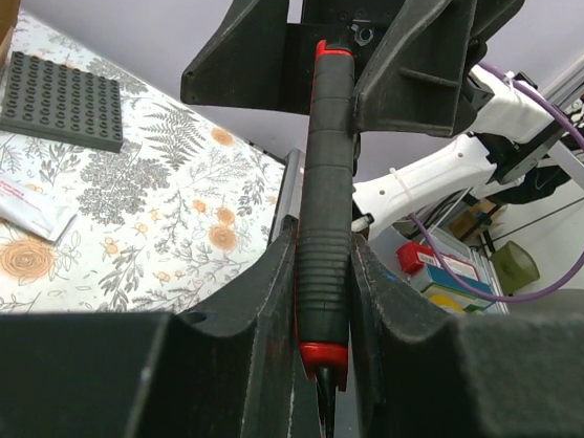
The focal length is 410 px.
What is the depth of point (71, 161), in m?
0.49
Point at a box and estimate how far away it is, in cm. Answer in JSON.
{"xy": [432, 281], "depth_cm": 71.8}
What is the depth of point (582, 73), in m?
0.66
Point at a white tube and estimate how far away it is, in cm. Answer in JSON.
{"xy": [26, 207], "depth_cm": 40.4}
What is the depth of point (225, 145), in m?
0.69
